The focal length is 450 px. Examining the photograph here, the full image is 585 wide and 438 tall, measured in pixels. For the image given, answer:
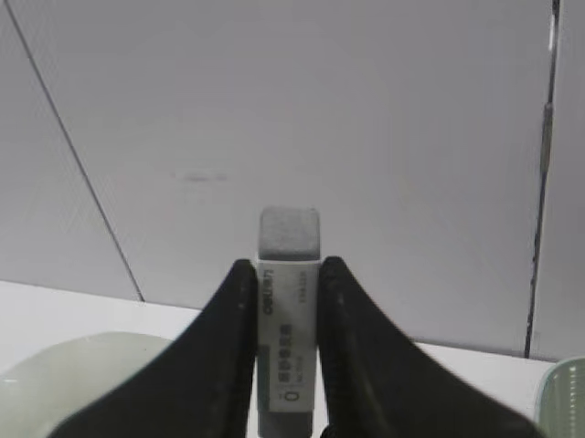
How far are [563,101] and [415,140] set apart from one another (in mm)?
84

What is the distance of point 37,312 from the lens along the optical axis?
0.502m

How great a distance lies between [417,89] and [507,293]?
0.168 m

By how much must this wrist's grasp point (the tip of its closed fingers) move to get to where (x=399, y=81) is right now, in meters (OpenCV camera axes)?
(0.066, -0.100, 0.156)

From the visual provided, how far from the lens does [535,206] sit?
290 mm

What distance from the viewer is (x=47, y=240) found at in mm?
495

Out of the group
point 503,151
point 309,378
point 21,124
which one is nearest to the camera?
point 309,378

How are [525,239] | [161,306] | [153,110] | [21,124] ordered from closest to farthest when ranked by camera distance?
[525,239]
[153,110]
[21,124]
[161,306]

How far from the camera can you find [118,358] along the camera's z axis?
370 mm

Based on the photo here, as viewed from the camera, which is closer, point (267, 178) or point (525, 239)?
point (525, 239)

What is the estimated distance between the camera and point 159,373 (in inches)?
2.75

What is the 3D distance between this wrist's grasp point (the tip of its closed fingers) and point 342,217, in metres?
0.231

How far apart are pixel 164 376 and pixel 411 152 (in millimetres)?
259

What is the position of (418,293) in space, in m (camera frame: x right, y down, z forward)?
(0.099, 0.073, 0.361)

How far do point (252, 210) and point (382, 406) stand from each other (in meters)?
0.320

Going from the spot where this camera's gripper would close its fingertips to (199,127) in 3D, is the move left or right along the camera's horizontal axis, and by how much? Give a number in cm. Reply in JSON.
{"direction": "left", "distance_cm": 7.3}

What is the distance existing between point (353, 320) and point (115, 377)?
0.344 m

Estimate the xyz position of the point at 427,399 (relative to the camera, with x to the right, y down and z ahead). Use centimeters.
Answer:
(1.8, 2.7, 6.3)

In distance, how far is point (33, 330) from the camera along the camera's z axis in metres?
0.477

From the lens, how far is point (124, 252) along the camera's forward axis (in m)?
0.463

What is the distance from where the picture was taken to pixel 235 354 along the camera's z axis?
0.251 feet

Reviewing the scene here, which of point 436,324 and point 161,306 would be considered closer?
point 436,324

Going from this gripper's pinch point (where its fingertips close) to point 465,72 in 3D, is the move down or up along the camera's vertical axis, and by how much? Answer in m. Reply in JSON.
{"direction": "up", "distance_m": 0.100}

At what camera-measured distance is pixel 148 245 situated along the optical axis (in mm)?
446

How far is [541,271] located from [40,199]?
0.458m

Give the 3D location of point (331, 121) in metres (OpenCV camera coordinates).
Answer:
(0.025, -0.055, 0.308)
